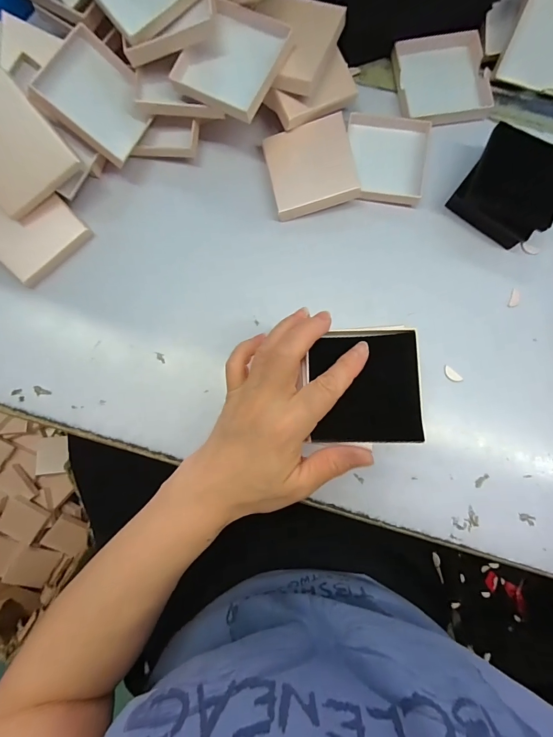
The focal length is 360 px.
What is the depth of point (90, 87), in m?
0.294
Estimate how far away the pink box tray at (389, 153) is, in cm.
32.9
